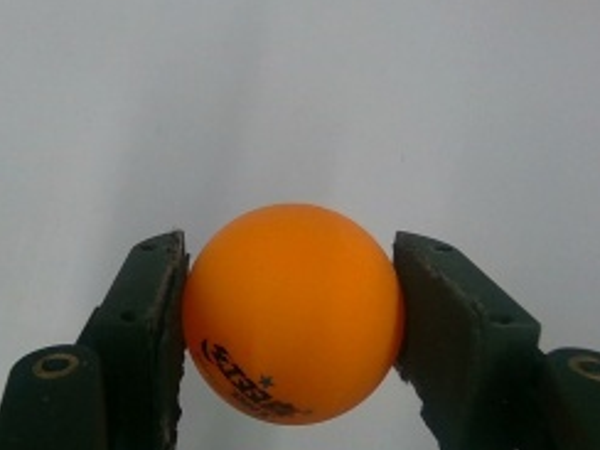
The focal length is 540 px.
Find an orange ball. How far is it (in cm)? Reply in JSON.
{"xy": [291, 298], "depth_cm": 7.3}
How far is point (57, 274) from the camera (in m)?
0.283
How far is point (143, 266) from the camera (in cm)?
8.5
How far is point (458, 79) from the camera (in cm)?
25.9
